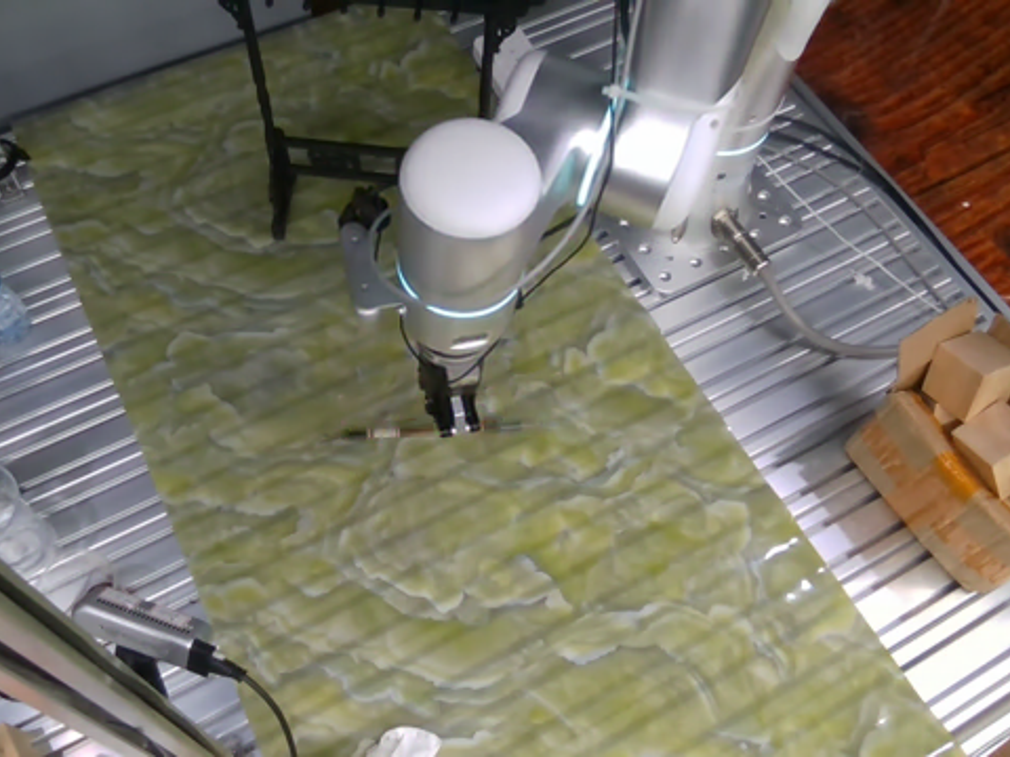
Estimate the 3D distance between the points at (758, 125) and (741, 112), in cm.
3.8
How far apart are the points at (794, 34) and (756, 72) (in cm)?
6.0
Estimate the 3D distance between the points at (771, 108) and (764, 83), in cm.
5.4
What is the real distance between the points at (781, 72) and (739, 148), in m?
0.11
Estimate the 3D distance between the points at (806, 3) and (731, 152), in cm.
21.7
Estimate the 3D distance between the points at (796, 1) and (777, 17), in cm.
2.6
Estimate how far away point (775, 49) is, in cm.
94.5
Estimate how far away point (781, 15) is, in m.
0.90
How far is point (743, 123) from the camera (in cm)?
103.8
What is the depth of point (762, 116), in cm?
104.0
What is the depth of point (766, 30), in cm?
92.5
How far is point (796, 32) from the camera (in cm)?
91.8
